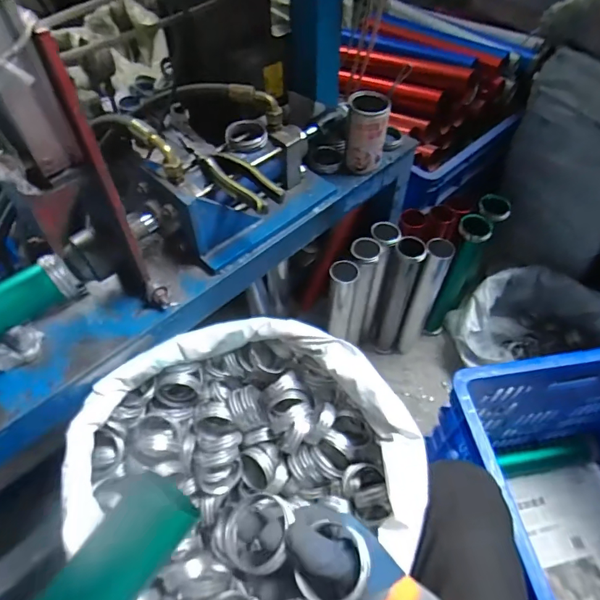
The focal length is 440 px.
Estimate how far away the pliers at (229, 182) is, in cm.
59.4
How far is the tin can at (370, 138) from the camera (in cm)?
72.5
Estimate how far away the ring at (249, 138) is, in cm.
64.9
